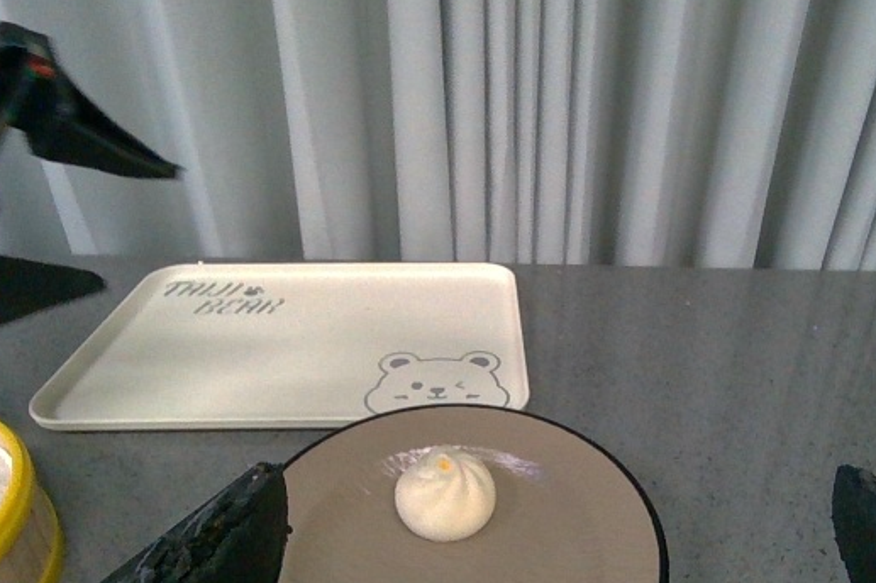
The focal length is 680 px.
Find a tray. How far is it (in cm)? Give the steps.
Position in the image: (212, 346)
Edge pixels: (79, 348), (523, 342)
Apparent span = sqrt((523 - 79)**2 + (348 - 342)**2) = 444 px
Physical span ~ 38.3 cm
Distance = focal length * physical span / apparent span = 680 * 38.3 / 444 = 58.7 cm
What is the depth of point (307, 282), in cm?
71.5
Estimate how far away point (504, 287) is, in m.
0.70
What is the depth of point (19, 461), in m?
0.37
